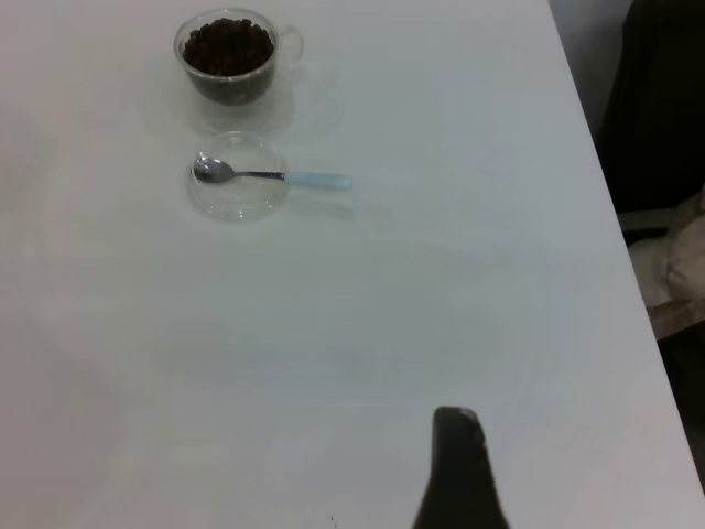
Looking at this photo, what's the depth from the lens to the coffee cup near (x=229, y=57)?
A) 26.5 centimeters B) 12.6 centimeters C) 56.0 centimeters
C
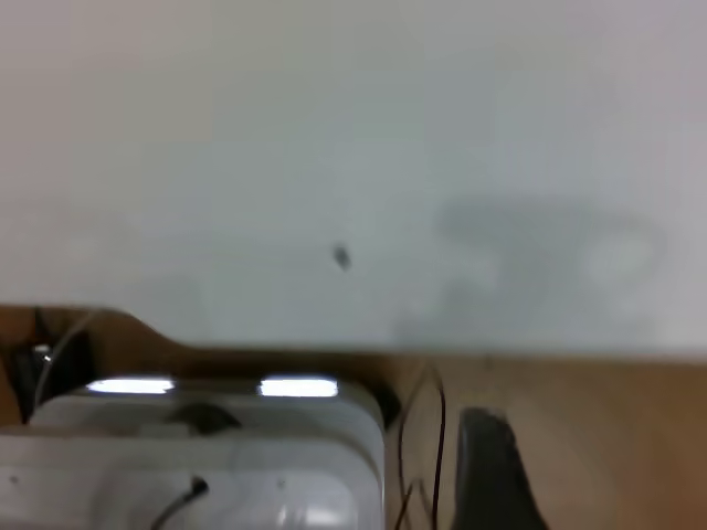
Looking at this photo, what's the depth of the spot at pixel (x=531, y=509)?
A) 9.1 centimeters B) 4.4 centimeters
A
